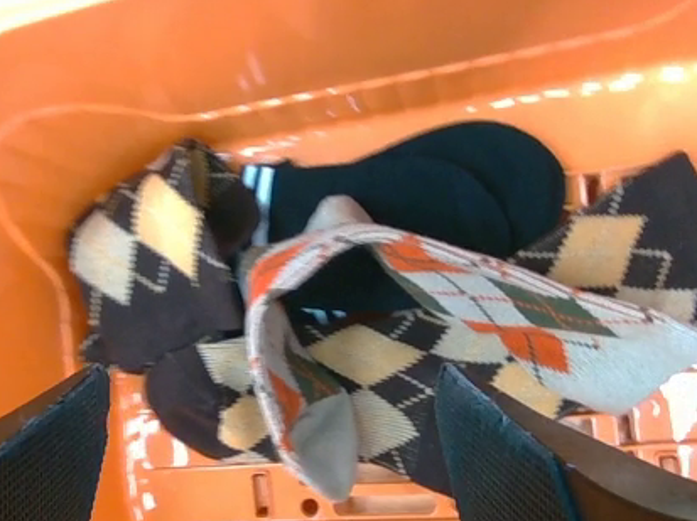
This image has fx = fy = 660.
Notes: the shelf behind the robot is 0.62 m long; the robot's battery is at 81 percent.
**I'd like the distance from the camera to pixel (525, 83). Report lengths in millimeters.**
Maybe 316 mm.

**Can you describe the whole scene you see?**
You are looking down into an orange plastic container holding a loose pile of socks. Some are dark with cream and tan diamonds, one is pale with orange and green diamonds, and there is plain dark fabric with light stripes near the top. Dark gripper fingers reach in from the bottom of the view.

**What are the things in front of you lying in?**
An orange plastic bin

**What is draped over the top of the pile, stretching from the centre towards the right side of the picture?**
A pale argyle sock

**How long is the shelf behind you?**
The shelf behind me is 0.62 m long.

